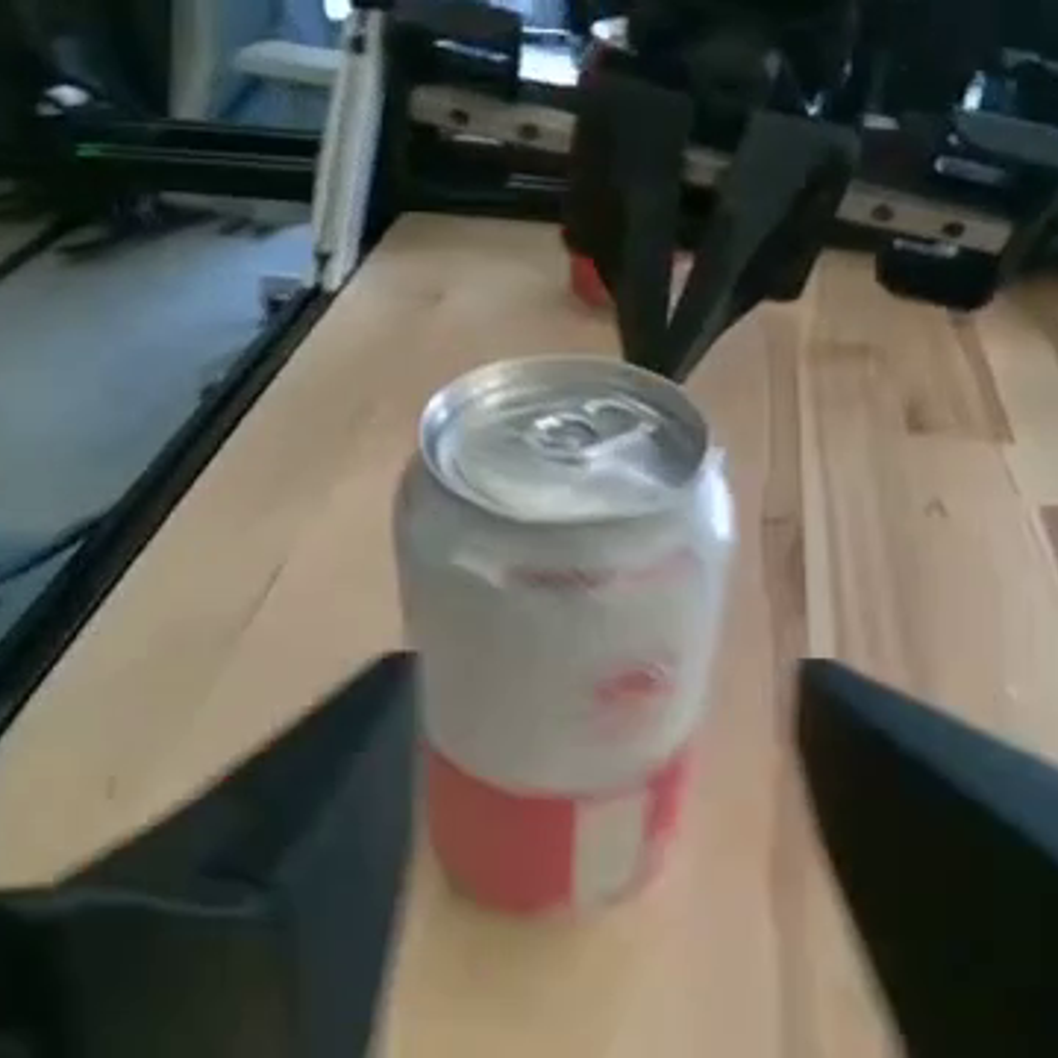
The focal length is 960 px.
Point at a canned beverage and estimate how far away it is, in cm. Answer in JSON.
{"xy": [565, 498], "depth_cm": 15.7}
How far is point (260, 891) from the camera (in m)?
0.057
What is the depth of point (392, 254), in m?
0.526
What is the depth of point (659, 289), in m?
0.232
